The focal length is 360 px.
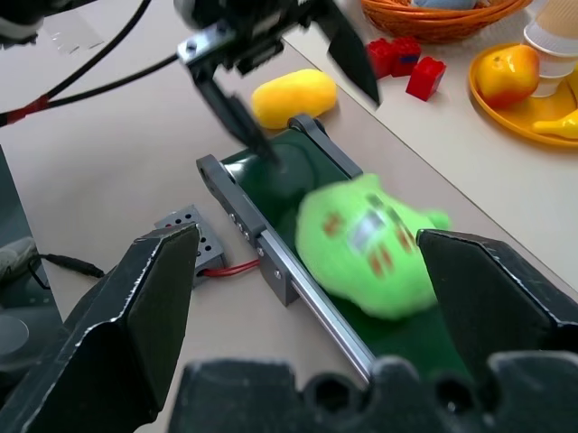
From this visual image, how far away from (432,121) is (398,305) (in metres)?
0.30

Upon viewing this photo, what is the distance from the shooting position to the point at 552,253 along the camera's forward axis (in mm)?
342

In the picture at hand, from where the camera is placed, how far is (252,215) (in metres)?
0.27

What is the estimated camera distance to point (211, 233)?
30.9 centimetres

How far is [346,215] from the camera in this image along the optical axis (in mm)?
234

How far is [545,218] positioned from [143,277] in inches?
16.48

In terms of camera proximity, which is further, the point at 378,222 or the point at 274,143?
the point at 274,143

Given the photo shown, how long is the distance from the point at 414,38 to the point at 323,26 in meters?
0.34

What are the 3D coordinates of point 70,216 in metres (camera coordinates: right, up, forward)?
(-0.210, -0.002, 0.347)

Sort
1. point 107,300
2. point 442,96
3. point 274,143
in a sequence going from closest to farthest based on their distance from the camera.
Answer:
point 107,300
point 274,143
point 442,96

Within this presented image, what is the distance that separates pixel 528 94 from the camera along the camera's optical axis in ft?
1.34

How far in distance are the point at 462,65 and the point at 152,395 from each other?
56.6 centimetres

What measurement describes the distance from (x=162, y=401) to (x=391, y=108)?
17.48 inches

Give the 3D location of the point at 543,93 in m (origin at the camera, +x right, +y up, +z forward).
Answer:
(0.323, 0.152, 0.442)

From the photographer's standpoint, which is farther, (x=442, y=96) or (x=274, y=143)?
(x=442, y=96)

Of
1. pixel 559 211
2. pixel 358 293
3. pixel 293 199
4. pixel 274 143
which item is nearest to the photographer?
pixel 358 293

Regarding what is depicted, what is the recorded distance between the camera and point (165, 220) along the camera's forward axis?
311 millimetres

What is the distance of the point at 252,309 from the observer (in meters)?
0.30

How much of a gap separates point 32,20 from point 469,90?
1.562 ft

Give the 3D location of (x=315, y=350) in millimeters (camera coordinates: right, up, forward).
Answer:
(24, -108, 282)

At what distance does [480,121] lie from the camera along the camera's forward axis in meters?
0.44

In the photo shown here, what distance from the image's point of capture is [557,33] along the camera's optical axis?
1.290 feet

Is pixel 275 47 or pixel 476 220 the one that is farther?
pixel 476 220
